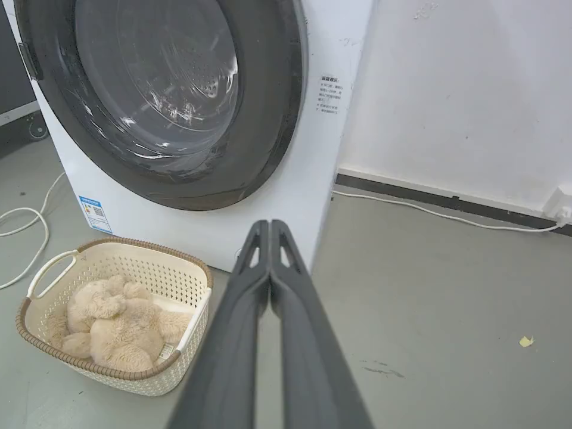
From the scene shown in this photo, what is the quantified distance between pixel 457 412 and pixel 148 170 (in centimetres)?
71.9

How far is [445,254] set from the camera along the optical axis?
2.857 ft

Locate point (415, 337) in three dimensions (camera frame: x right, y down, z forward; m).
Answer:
(0.282, 0.268, 0.660)

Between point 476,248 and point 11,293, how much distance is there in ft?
4.053

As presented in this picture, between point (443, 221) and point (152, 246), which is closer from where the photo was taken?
point (152, 246)

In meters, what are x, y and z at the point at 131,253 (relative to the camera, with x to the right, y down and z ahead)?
(-0.325, 0.082, 0.591)

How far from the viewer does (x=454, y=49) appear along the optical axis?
0.767 m

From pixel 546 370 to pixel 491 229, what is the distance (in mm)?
460

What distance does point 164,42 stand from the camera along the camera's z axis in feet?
1.490

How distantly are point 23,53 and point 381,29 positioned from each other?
796 mm

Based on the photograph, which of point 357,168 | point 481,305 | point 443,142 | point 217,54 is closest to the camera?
point 217,54

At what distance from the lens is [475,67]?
0.779 m

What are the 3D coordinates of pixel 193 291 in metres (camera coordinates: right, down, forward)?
(-0.193, 0.159, 0.600)

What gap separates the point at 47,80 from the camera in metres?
0.468

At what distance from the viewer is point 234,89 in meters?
0.458

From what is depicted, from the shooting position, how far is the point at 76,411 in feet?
1.532

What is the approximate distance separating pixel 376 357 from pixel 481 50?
784mm

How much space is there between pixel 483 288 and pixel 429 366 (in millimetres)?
303

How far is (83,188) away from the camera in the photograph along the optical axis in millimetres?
660

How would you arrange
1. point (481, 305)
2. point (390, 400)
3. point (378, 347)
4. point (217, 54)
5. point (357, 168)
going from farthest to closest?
point (357, 168) > point (481, 305) > point (378, 347) > point (390, 400) > point (217, 54)

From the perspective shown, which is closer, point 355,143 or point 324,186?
point 324,186

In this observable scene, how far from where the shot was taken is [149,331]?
0.502 m
